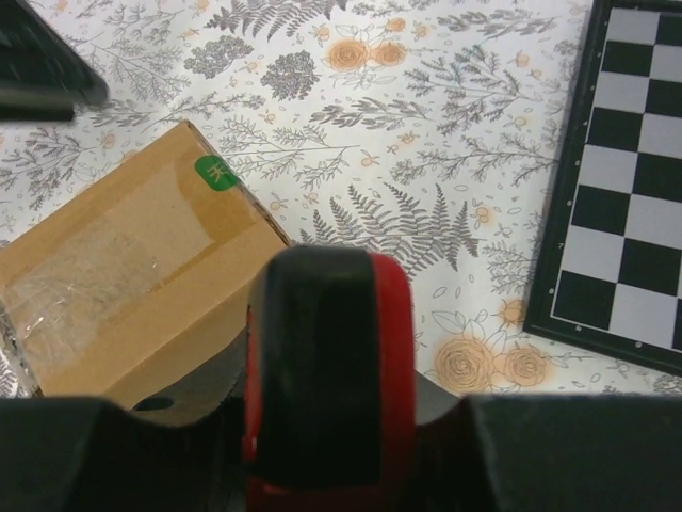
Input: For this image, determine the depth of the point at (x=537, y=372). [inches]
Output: 12.9 inches
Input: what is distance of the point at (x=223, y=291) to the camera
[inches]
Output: 7.2 inches
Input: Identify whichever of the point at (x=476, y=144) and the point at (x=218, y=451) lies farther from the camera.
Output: the point at (x=476, y=144)
